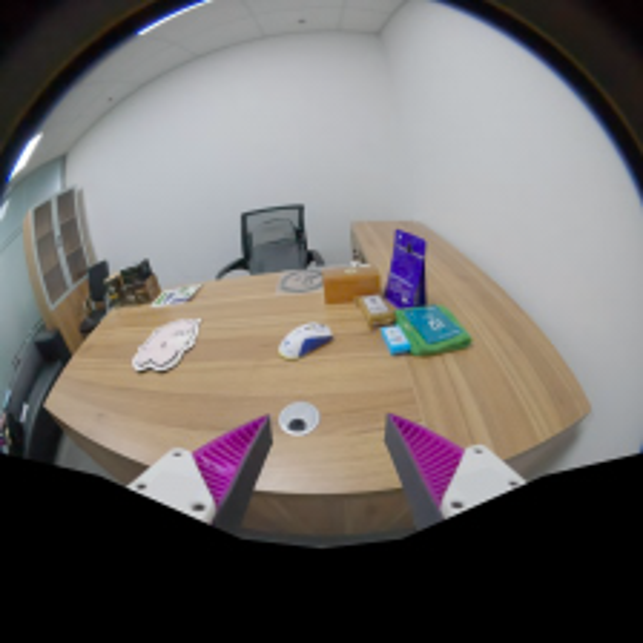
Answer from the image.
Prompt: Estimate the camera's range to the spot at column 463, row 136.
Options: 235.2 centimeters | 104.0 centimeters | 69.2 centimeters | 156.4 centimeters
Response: 69.2 centimeters

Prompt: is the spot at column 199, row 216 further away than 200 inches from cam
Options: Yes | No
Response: No

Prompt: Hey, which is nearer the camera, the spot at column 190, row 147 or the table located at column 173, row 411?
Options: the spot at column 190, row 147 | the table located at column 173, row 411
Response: the table located at column 173, row 411

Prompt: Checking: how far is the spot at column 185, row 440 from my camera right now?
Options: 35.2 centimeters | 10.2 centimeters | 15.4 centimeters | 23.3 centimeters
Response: 35.2 centimeters

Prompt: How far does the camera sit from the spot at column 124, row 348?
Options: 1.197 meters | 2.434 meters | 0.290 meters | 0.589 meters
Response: 0.589 meters

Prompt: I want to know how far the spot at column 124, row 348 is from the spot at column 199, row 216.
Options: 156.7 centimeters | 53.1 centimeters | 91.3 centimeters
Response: 156.7 centimeters

